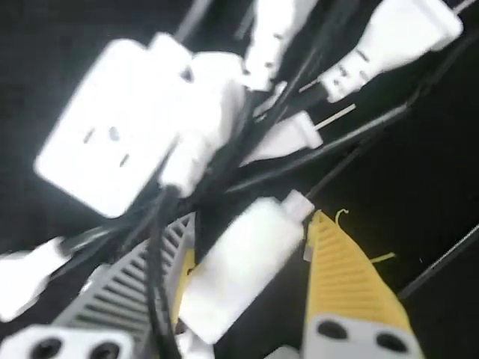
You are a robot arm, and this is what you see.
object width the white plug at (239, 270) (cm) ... 2.1
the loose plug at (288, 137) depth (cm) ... 10.2
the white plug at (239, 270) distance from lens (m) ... 0.105
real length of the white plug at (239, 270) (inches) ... 2.2
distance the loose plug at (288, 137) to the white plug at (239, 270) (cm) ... 4.3
